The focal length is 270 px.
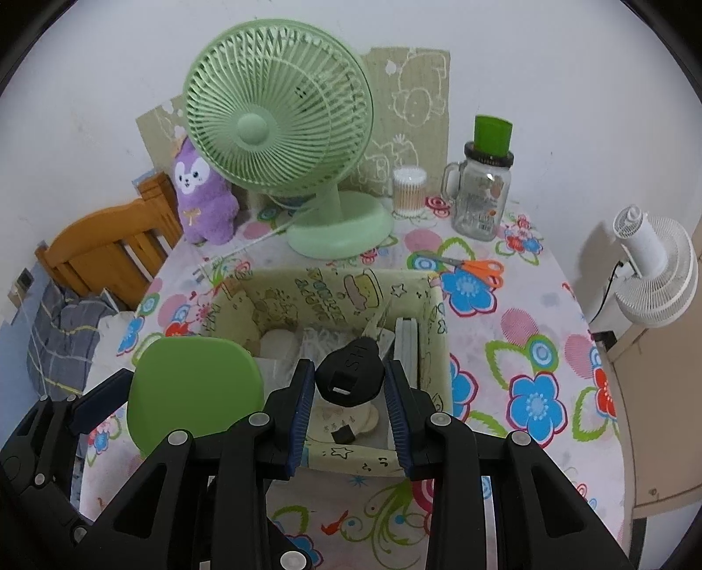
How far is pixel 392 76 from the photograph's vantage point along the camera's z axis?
31.3 cm

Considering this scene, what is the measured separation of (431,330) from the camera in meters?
0.195

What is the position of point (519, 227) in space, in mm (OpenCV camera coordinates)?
(300, -128, 394)

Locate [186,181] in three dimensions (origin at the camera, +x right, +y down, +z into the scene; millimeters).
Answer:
(-282, -206, 375)

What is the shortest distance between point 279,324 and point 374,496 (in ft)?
0.659

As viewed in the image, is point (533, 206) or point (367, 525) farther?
point (533, 206)

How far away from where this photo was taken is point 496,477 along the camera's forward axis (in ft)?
0.203

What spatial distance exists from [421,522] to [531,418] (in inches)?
5.85

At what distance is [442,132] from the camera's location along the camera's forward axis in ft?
1.248

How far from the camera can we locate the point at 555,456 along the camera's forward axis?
6.92 inches

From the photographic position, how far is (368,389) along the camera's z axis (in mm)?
113

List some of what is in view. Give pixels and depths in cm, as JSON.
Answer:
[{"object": "key", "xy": [350, 375], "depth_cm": 11.5}, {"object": "open storage box", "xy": [325, 290], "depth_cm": 24.3}]

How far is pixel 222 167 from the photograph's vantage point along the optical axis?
0.260m

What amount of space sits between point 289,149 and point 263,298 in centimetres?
14.9

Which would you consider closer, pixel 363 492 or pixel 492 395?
pixel 363 492

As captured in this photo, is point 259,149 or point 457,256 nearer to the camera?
point 259,149

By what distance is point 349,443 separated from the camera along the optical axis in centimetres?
21.7

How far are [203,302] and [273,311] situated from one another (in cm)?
16.6
